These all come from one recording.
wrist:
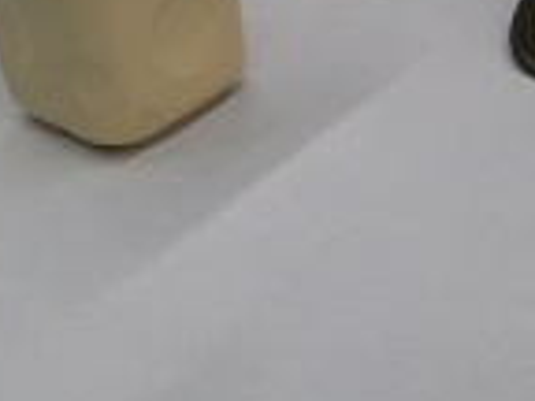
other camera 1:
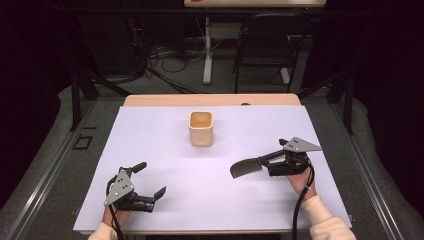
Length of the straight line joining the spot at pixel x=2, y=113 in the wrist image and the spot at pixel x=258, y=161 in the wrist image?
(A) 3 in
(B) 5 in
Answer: B
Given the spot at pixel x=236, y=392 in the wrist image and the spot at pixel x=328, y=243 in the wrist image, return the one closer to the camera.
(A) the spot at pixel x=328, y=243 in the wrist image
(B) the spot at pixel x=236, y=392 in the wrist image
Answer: B
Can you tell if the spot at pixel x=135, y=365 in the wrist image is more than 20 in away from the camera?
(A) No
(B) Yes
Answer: A
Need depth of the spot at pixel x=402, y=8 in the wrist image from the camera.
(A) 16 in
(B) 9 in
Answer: A
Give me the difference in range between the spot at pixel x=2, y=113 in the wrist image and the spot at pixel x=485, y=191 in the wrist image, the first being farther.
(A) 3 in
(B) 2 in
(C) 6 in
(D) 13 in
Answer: A
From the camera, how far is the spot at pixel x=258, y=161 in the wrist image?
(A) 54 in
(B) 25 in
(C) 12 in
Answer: C
